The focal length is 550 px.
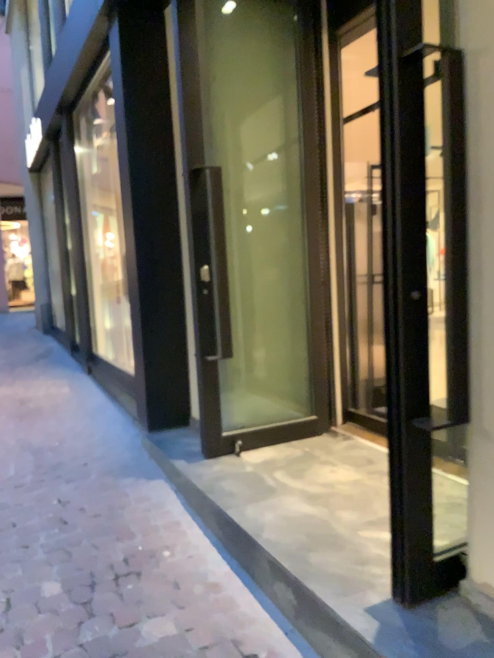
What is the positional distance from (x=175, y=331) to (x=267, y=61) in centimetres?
170

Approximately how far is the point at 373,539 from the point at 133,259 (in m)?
2.21

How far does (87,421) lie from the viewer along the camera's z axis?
13.1ft

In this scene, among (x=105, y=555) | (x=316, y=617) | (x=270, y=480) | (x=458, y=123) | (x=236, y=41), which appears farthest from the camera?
(x=236, y=41)

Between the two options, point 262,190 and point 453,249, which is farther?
point 262,190

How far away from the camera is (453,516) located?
169 centimetres

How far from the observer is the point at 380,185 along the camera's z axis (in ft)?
4.96

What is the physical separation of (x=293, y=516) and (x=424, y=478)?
793mm

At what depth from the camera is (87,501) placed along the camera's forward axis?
279 centimetres

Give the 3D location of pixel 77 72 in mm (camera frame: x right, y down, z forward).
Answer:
(-1306, -1936, 4285)

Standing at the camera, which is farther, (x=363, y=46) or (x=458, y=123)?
(x=363, y=46)

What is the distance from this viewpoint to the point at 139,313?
3.48 m

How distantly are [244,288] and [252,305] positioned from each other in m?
0.12

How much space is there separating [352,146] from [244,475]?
1985mm

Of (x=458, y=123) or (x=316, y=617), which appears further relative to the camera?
(x=316, y=617)

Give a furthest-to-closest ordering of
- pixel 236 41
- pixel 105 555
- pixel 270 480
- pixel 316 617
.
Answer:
pixel 236 41 > pixel 270 480 > pixel 105 555 > pixel 316 617

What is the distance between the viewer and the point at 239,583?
6.82ft

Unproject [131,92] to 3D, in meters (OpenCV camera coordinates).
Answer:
(-0.70, -1.40, 3.38)

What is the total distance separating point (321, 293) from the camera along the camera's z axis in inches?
131

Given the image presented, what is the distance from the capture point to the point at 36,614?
6.44 feet

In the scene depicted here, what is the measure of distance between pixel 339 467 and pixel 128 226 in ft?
6.26

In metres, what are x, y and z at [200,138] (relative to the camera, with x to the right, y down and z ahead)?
(-0.24, -0.99, 2.98)

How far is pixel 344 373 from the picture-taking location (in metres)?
3.08
